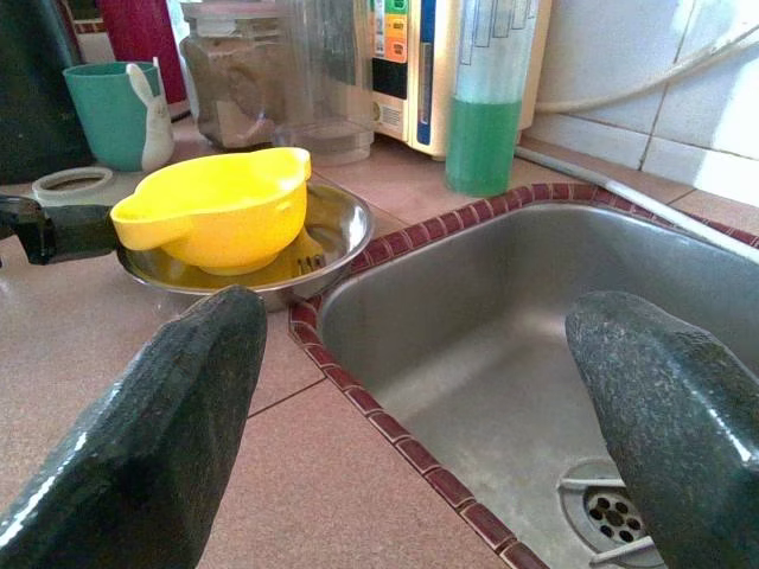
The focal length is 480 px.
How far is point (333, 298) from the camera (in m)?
0.325
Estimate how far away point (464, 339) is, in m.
0.453
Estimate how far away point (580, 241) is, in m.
0.436
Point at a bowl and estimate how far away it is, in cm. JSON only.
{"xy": [222, 213], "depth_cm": 27.6}
